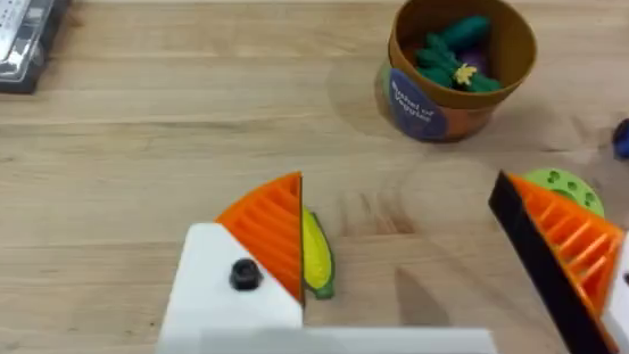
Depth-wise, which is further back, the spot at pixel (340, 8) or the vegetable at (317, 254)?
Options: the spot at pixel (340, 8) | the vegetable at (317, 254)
the spot at pixel (340, 8)
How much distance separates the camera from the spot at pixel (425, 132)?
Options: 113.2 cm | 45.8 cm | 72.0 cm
45.8 cm
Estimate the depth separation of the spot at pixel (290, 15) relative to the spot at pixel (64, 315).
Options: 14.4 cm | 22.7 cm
22.7 cm
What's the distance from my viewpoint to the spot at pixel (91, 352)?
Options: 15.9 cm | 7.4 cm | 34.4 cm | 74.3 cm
34.4 cm
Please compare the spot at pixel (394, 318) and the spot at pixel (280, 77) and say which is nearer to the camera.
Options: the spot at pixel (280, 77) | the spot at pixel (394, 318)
the spot at pixel (394, 318)
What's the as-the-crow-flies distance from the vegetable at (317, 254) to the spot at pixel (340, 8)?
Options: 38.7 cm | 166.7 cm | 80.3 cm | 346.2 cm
38.7 cm
